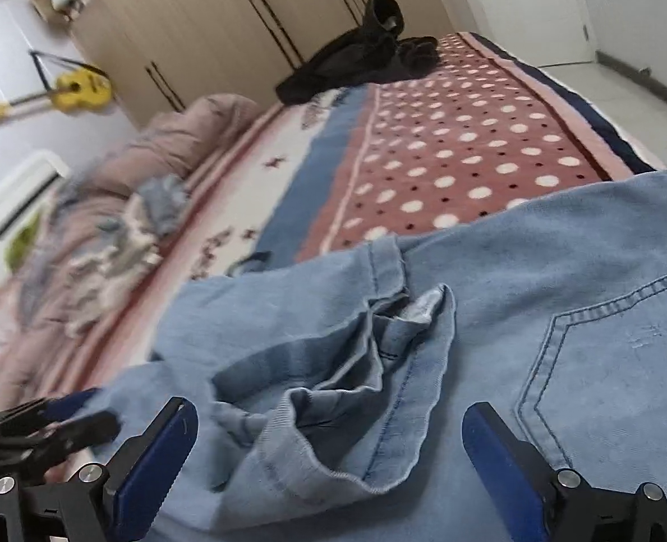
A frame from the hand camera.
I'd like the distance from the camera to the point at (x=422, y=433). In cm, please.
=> 12.2 cm.
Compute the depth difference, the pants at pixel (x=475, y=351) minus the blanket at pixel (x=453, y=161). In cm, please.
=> -17.2 cm.
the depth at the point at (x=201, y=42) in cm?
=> 161.1 cm.
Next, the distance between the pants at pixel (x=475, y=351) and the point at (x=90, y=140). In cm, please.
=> 248.1 cm.
